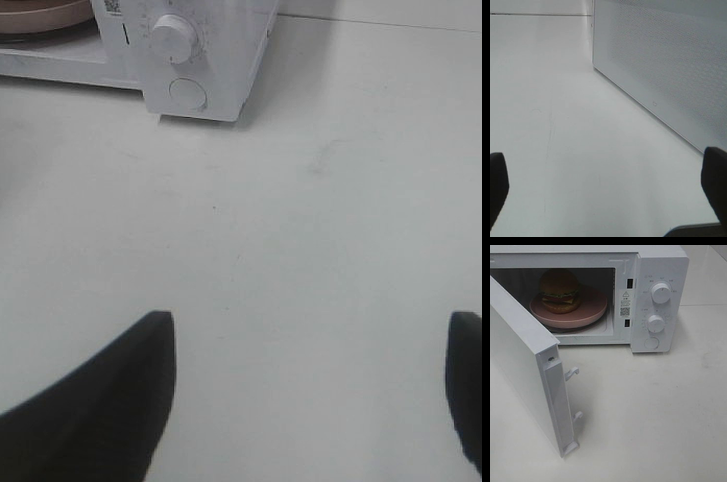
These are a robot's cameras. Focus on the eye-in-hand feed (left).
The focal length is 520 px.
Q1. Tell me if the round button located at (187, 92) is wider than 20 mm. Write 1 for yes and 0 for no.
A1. 1

